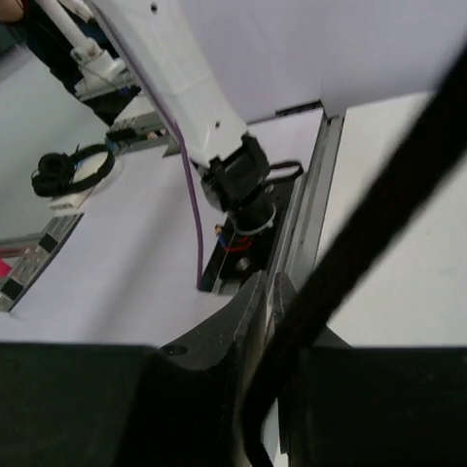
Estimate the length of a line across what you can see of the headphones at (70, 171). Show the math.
Real size ≈ 17.5 cm
Edge pixels: (31, 179), (113, 163)
Apparent size = √((113 - 31)² + (179 - 163)²) = 84 px
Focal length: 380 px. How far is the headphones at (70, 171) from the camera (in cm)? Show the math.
Depth = focal length × real size / apparent size = 380 × 17.5 / 84 = 79.2 cm
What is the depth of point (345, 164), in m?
0.57
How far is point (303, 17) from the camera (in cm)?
62.6
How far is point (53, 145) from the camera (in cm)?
223.9
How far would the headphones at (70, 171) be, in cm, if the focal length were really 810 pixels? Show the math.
Depth = focal length × real size / apparent size = 810 × 17.5 / 84 = 168.8 cm
